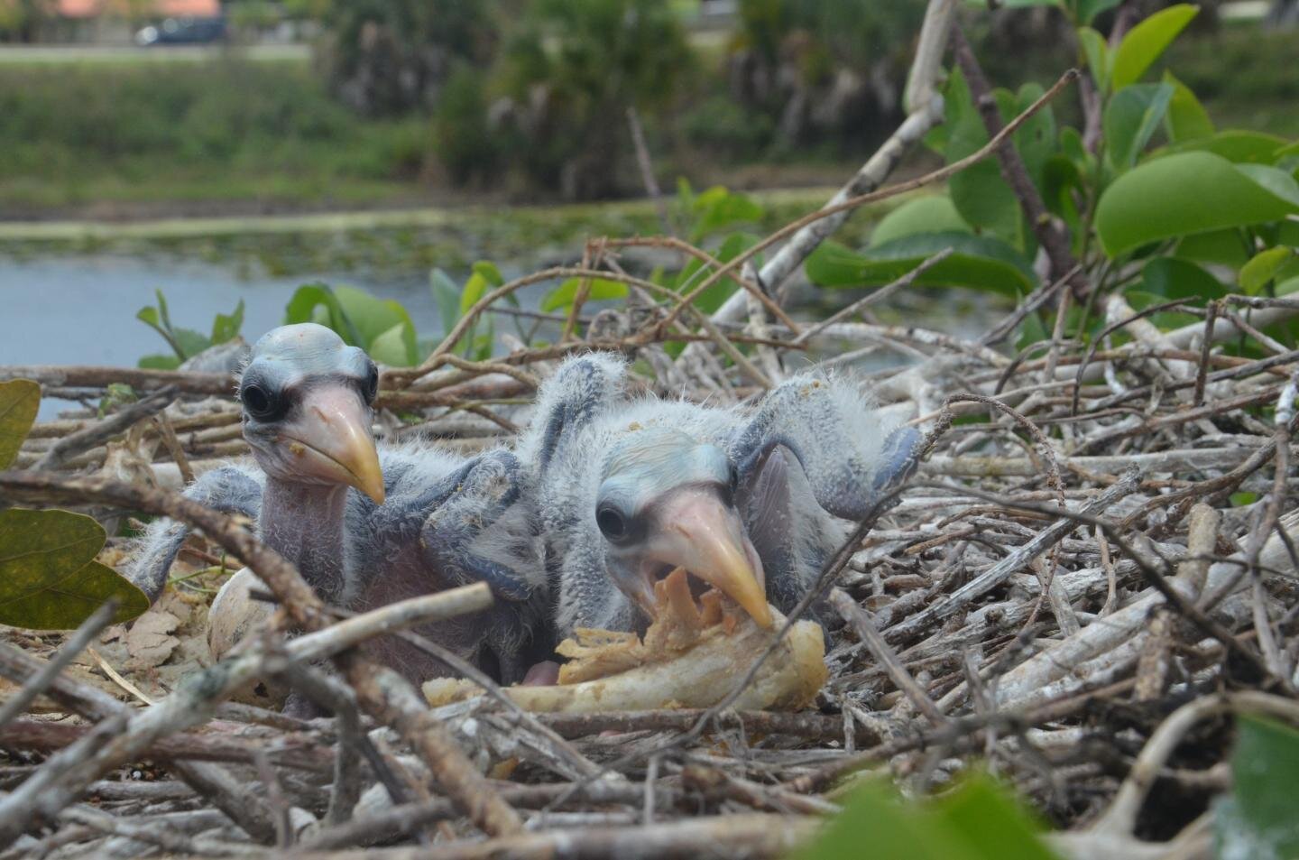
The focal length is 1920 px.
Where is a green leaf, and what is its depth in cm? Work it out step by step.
Position in the image: (912, 251)
Edges: (806, 263), (1032, 269)
Apparent size = √((1032 - 806)² + (269 - 263)²) = 226 px
Actual size ≈ 9.9 cm
Depth = focal length · actual size / apparent size = 1920 · 9.9 / 226 = 84.1 cm
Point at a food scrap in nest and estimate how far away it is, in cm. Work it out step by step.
Position in the image: (673, 661)
Edges: (424, 688), (821, 646)
Apparent size = √((821 - 424)² + (688 - 646)²) = 399 px
Actual size ≈ 10.8 cm
Depth = focal length · actual size / apparent size = 1920 · 10.8 / 399 = 52.0 cm
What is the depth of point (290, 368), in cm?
55.7
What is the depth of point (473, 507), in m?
0.572
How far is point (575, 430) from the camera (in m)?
0.617
